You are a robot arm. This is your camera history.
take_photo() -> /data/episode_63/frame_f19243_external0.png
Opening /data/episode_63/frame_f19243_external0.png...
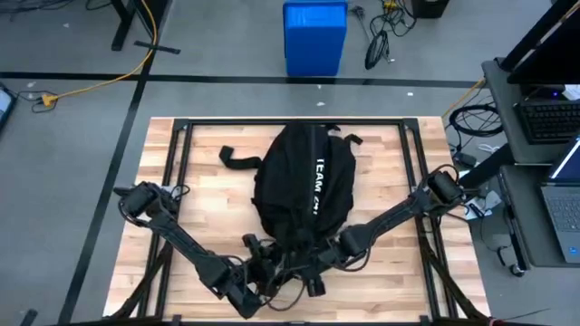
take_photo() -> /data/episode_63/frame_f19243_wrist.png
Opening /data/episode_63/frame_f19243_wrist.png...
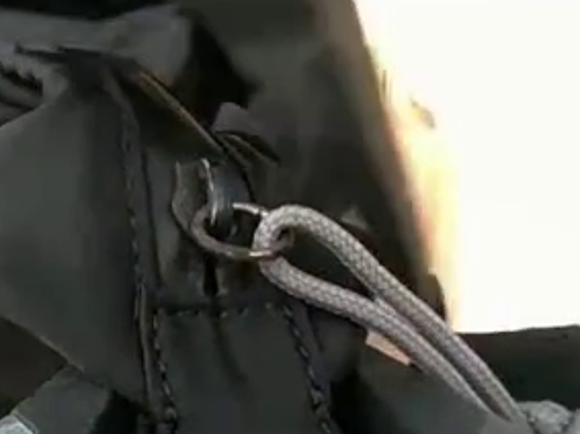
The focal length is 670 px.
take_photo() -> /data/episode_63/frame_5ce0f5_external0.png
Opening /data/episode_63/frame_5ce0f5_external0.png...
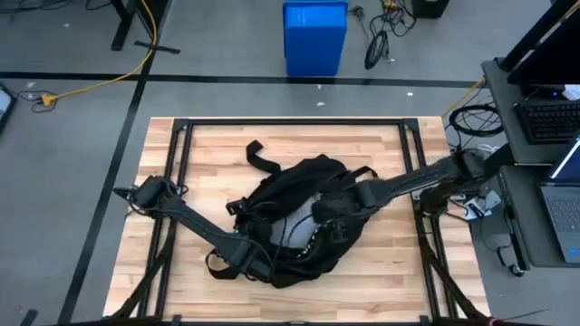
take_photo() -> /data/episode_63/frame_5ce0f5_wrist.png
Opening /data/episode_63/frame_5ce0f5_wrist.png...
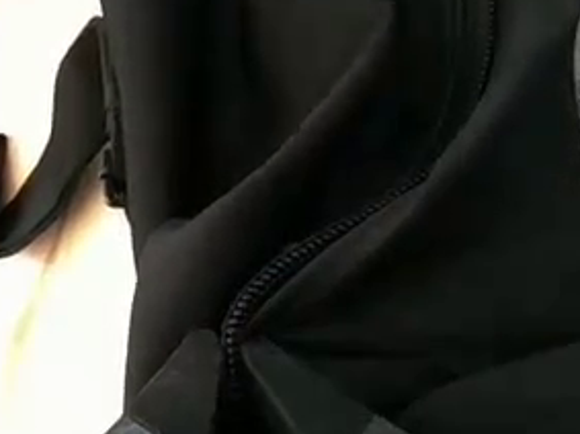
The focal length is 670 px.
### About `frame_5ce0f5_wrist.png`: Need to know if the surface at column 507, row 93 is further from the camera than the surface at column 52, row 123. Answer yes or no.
no

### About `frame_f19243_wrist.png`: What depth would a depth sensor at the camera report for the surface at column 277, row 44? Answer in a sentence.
The range from the camera to the surface at column 277, row 44 is 11.1 centimetres.

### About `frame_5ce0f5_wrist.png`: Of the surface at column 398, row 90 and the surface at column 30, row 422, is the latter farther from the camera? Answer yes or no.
yes

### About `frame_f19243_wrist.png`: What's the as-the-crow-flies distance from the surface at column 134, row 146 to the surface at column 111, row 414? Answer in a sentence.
The 3D distance between the surface at column 134, row 146 and the surface at column 111, row 414 comes to 4.1 centimetres.

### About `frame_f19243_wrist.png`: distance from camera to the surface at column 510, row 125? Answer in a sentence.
The surface at column 510, row 125 appears at a camera distance of 28.7 centimetres.

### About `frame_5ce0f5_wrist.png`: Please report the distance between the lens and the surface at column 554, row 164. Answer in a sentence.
Relative to the camera, the surface at column 554, row 164 sits at a depth of 15.8 centimetres.

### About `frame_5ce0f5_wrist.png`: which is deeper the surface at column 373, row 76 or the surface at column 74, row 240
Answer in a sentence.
Measured from the camera, the farther of the surface at column 373, row 76 and the surface at column 74, row 240 is the surface at column 74, row 240.

